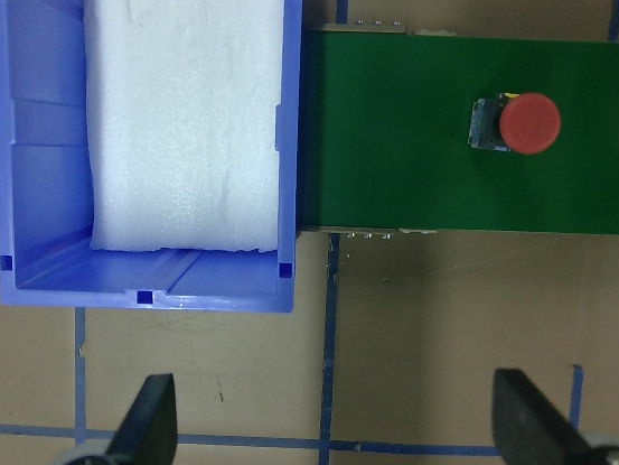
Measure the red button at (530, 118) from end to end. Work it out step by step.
Actual size ≈ 3.9 cm
Edges: (530, 93), (530, 154)
Size in pixels = 154 - 93 = 61 px
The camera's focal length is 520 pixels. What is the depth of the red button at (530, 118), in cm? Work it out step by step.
Depth = focal length · actual size / size in pixels = 520 · 3.9 / 61 = 33.2 cm
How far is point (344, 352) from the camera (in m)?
0.500
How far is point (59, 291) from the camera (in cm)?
35.6
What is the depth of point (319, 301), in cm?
49.5
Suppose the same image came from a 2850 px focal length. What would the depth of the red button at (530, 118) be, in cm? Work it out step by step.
Depth = focal length · actual size / size in pixels = 2850 · 3.9 / 61 = 182.2 cm
